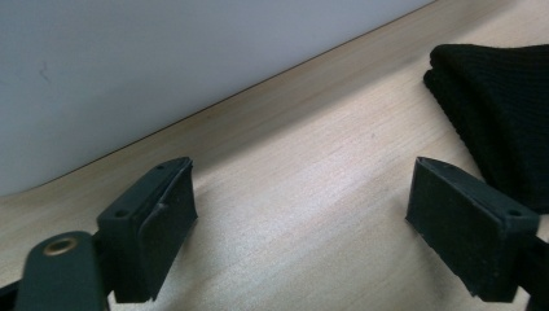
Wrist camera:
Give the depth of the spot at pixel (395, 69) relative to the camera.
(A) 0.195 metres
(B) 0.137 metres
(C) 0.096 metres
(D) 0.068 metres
B

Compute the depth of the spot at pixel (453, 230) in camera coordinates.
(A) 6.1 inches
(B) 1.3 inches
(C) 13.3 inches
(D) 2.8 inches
D

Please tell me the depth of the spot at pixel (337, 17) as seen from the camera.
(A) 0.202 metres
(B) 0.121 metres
B

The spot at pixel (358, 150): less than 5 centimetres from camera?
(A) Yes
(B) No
B

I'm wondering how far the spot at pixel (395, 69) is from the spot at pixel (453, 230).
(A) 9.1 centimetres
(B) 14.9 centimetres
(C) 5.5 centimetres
A

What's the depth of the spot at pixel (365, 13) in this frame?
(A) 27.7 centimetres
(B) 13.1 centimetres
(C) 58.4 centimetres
B

